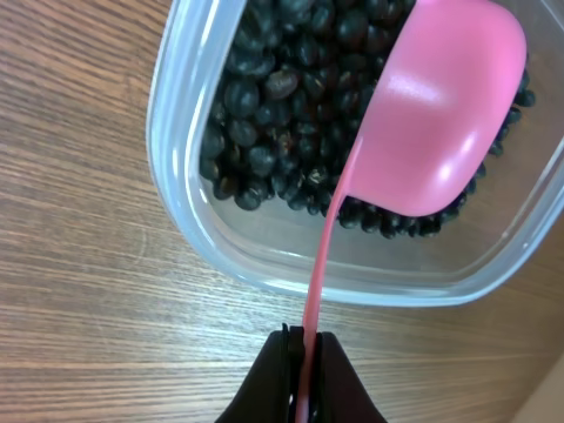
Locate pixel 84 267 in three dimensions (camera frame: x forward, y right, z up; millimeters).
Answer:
(162, -82, -23)

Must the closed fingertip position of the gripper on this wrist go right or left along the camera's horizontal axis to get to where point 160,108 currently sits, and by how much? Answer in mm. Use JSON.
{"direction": "left", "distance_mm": 30}

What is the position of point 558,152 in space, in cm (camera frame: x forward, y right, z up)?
(14.9, 11.4, 2.4)

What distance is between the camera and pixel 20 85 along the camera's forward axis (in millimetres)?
126

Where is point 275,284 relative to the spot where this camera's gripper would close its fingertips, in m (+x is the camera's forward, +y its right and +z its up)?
(0.017, -0.007, 0.013)

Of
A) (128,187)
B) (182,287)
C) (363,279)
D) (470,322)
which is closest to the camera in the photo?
(363,279)

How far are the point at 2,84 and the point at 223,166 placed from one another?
78 millimetres

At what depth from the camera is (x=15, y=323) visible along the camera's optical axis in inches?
6.37

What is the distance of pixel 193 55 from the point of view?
0.246 feet

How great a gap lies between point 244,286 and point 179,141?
0.433ft

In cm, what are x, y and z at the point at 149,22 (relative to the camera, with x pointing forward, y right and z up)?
(13.2, -4.5, 6.5)

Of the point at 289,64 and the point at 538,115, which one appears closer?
the point at 289,64

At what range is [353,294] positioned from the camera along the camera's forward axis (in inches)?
4.99

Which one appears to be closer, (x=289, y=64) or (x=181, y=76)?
(x=181, y=76)

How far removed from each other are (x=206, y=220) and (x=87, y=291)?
0.104m

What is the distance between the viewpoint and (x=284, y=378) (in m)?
0.069

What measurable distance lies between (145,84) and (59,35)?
0.093ft

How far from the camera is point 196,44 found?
74 millimetres

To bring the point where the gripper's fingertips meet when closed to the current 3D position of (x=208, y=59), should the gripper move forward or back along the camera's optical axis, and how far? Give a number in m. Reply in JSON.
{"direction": "back", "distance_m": 0.019}

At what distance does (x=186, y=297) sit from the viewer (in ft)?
0.625

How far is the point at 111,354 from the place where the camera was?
0.616ft

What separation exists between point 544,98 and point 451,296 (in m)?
0.091

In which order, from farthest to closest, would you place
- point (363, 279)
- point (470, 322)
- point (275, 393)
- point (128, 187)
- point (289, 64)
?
point (470, 322) > point (128, 187) > point (363, 279) > point (289, 64) > point (275, 393)

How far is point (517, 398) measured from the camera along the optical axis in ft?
1.526

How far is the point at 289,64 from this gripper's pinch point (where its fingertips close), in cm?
7.6

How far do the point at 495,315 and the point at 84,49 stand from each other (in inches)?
14.40
